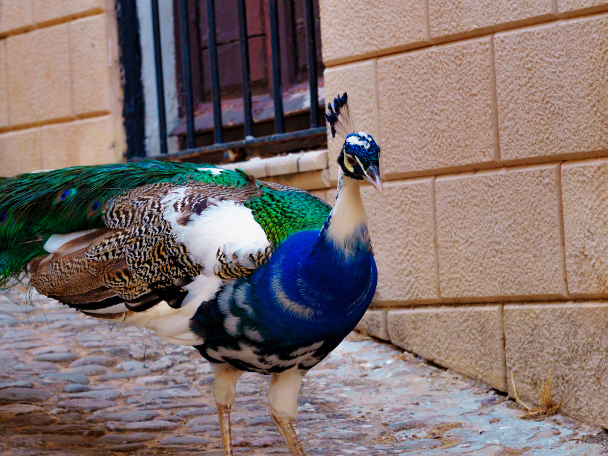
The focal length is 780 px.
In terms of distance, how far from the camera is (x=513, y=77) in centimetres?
404

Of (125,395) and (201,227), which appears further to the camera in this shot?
(125,395)

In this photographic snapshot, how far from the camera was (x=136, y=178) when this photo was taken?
3.31 metres

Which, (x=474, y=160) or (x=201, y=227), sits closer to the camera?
(x=201, y=227)

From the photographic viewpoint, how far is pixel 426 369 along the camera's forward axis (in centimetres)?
449

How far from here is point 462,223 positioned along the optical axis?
4.29m

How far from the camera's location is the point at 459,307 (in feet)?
14.2

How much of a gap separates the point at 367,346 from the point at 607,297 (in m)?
1.63

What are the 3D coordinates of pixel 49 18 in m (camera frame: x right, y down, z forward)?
(-2.16, -1.78, 6.54)

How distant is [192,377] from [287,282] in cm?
199

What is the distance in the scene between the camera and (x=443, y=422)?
382 centimetres

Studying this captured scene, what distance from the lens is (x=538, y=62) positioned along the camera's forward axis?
12.9 feet

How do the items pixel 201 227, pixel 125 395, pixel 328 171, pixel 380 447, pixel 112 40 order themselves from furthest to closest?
pixel 112 40 > pixel 328 171 > pixel 125 395 > pixel 380 447 > pixel 201 227

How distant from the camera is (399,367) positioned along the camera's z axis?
4539mm

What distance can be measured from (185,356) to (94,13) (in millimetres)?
3103

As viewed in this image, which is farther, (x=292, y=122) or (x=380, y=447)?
(x=292, y=122)

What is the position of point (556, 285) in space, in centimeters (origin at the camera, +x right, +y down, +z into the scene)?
(124, 28, 386)

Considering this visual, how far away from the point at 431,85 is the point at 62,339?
2.84 m

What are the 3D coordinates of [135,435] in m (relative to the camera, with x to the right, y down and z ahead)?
(-0.79, 0.97, 3.63)

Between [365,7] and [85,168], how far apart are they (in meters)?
2.07

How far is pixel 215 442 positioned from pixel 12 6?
15.9ft

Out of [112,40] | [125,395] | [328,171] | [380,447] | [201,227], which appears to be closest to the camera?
[201,227]

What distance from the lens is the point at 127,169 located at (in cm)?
341
